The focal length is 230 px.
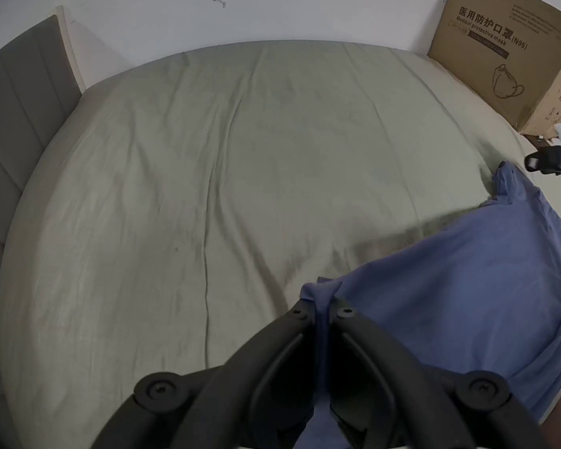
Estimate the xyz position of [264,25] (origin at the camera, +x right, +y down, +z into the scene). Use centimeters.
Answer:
(-9.1, -68.5, 58.5)

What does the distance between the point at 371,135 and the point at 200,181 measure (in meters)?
0.28

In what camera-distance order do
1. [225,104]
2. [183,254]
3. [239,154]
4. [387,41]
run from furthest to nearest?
[387,41] > [225,104] > [239,154] > [183,254]

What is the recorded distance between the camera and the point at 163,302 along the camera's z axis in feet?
0.70

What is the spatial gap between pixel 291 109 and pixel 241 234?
0.26 meters

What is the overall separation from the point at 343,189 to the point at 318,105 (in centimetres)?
20.8

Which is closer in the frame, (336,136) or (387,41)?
(336,136)

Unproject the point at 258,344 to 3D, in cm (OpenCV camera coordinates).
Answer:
(-0.9, 4.3, 7.4)

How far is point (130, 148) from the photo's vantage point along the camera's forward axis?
0.34 meters

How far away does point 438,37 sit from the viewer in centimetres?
59.3

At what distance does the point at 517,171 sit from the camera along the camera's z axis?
263 mm

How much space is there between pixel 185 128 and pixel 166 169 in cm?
9.5

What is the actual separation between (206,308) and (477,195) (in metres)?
0.42

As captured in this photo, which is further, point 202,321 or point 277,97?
point 277,97

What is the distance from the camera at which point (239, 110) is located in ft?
1.23

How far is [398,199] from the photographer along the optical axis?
26.9cm

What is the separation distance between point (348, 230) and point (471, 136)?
41.8 cm

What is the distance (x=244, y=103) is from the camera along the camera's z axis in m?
0.39

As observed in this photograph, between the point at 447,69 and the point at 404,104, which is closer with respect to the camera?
the point at 404,104

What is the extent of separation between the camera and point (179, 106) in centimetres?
39.6

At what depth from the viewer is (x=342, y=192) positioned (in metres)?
0.28

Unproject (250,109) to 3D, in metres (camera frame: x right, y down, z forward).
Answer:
(-0.061, -0.206, 0.375)

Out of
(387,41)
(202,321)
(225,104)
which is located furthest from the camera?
(387,41)
